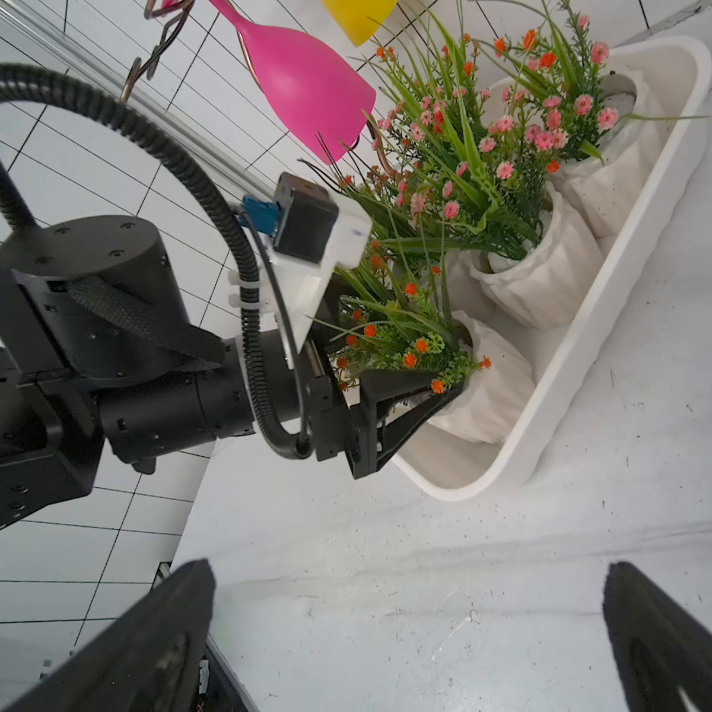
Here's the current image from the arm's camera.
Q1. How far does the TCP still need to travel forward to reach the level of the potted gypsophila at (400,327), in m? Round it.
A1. 0.19 meters

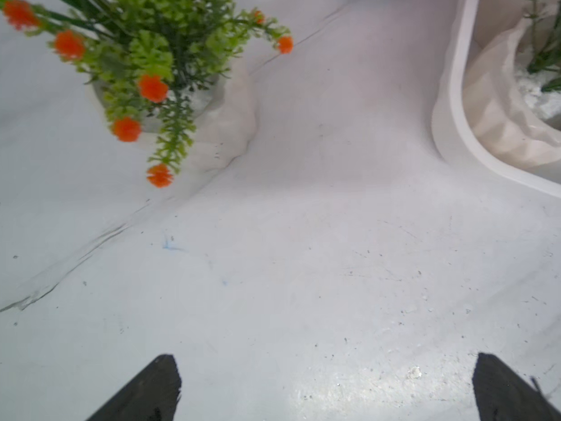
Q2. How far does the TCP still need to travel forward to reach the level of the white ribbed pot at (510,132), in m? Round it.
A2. 0.13 meters

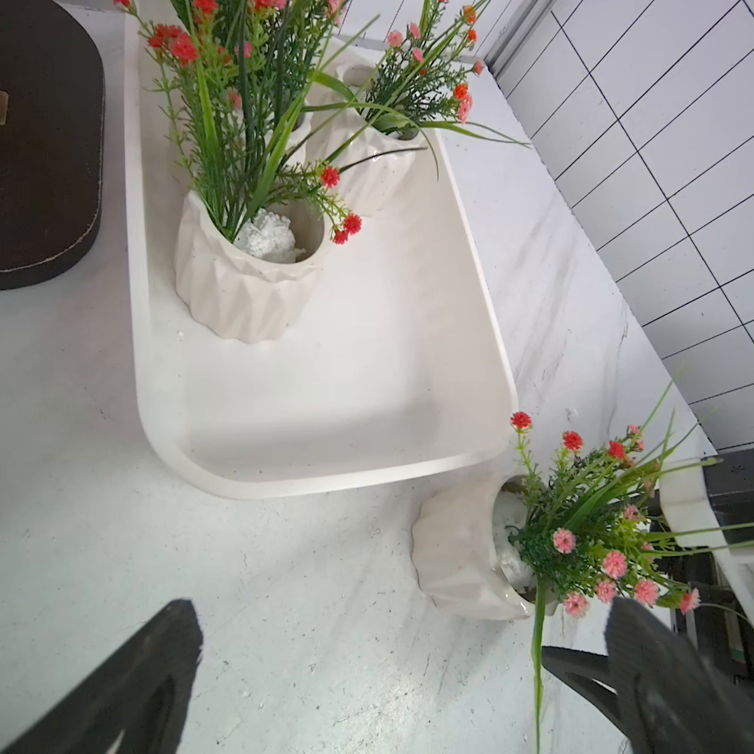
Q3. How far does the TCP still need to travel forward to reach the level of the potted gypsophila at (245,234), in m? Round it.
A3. 0.20 meters

